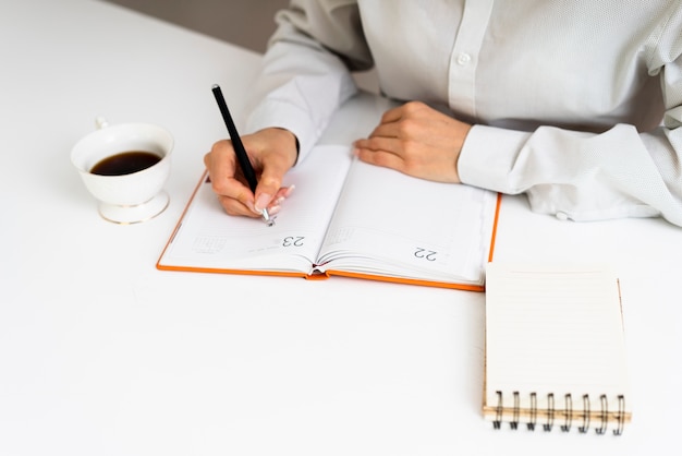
1. So how far away from us is the orange notebook cover in this picture?
Around 40.4 inches.
2. I'd like the distance from the camera to the white coffee cup.
Around 41.7 inches.
3. The orange notebook cover at (346, 228) to the white coffee cup at (130, 184), how far?
Around 8.1 inches.
4. nearer the camera? the spiral notebook at (555, 348) or the notebook page at (253, 234)
The spiral notebook.
5. Camera distance of pixel (543, 174)?
Around 40.9 inches.
6. Report the depth value at pixel (264, 314).
Around 38.8 inches.
7. How far apart are the spiral notebook at (555, 348) and the notebook page at (253, 234) in real space, point to point?
Around 11.9 inches.
8. What's the distance from my viewpoint to pixel (560, 145)?
Around 41.5 inches.
